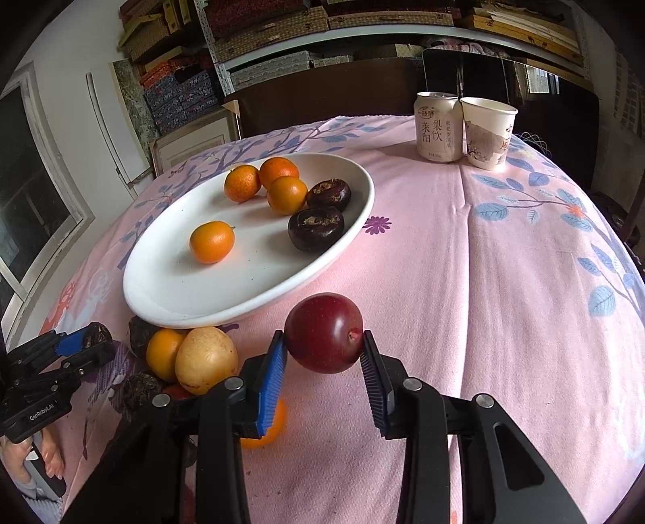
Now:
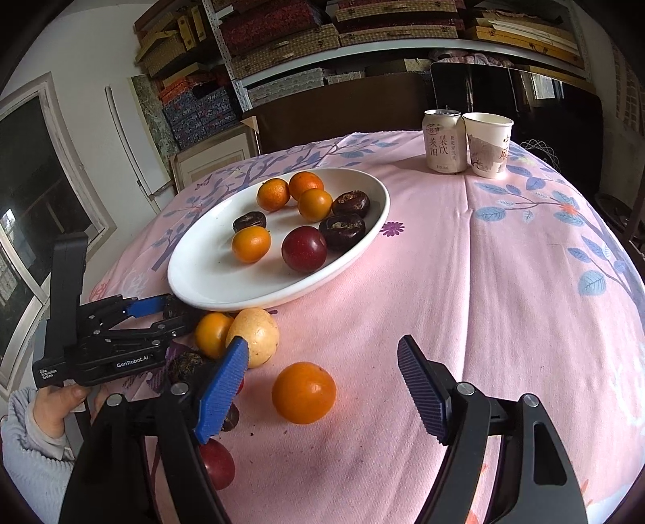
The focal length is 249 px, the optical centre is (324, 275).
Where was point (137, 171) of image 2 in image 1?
[116, 158]
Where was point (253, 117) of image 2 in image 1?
[234, 101]
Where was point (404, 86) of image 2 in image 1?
[393, 72]
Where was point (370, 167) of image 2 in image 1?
[353, 153]
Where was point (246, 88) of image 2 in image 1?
[229, 71]
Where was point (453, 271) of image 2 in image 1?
[449, 281]
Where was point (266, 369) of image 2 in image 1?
hidden
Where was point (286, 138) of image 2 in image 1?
[268, 123]
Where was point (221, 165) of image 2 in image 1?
[200, 151]
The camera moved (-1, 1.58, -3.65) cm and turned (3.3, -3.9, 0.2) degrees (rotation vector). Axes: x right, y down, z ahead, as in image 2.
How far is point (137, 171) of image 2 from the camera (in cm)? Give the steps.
Same point in image 1: (116, 158)
Lens distortion: too large to triangulate
Depth ≈ 106.3 cm
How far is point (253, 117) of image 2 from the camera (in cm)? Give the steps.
Same point in image 1: (234, 101)
Lens distortion: too large to triangulate
Depth ≈ 101.9 cm
